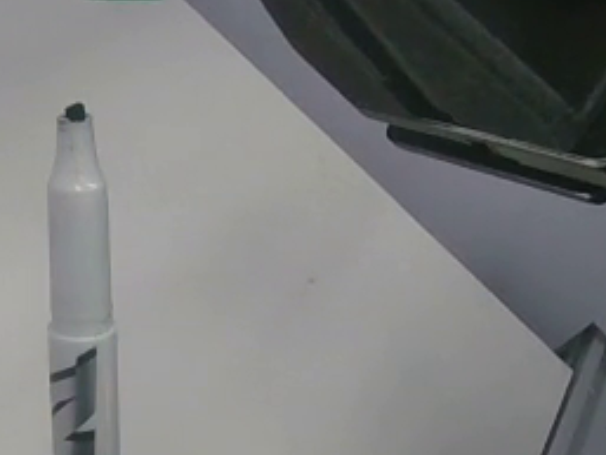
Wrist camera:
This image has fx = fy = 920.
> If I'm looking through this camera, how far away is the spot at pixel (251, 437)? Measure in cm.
Approx. 42.7cm.
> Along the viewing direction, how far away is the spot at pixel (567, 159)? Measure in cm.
Approx. 14.1cm.
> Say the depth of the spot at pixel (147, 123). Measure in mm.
Approx. 539mm.
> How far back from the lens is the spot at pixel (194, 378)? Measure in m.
Approx. 0.430m.
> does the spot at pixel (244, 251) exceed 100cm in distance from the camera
Nope.
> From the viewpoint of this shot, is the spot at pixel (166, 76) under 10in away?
Nope.
